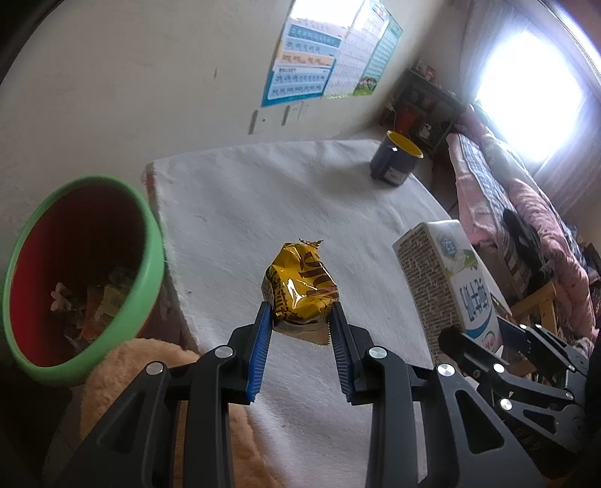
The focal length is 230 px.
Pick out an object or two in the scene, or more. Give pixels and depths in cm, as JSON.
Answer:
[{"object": "crumpled yellow snack wrapper", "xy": [300, 289], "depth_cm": 12.7}, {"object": "tan plush cushion", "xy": [120, 377], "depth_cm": 8.4}, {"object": "white-covered table", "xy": [244, 195], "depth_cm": 28.8}]

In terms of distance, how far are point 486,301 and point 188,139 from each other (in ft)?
1.99

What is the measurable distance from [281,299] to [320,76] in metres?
0.93

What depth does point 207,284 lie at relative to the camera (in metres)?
0.21

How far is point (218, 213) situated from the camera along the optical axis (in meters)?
0.26

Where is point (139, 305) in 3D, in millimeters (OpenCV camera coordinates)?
(-129, 42, 148)

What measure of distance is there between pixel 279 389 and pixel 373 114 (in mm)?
2110

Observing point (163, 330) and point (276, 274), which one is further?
point (163, 330)

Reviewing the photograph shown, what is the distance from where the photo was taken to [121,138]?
0.961 ft

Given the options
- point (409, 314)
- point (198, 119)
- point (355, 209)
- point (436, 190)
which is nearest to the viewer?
point (409, 314)

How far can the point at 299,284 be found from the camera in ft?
0.42

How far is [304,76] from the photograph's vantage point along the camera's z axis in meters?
0.63

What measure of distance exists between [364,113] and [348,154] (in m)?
1.40

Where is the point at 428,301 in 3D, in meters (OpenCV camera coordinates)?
(0.084, 0.032, 0.134)

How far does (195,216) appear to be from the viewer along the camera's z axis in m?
0.25

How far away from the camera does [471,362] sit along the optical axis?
0.09 meters

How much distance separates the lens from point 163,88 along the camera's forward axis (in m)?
0.30

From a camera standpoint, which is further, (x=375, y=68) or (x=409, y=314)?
(x=375, y=68)
